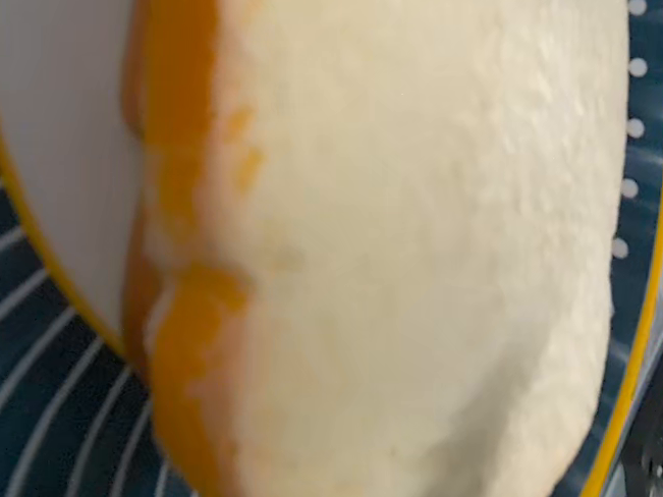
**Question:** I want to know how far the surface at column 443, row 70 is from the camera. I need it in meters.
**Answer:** I'd say 0.084 m.

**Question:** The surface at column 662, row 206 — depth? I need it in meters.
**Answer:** The surface at column 662, row 206 sits about 0.169 m away.

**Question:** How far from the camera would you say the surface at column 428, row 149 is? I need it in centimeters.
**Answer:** Close to 8.5 cm.

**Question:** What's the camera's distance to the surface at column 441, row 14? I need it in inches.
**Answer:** Depth: 3.3 in.

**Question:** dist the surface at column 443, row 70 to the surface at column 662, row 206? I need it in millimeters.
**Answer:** Straight line: 112 mm.

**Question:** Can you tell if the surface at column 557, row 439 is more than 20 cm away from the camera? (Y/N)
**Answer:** N

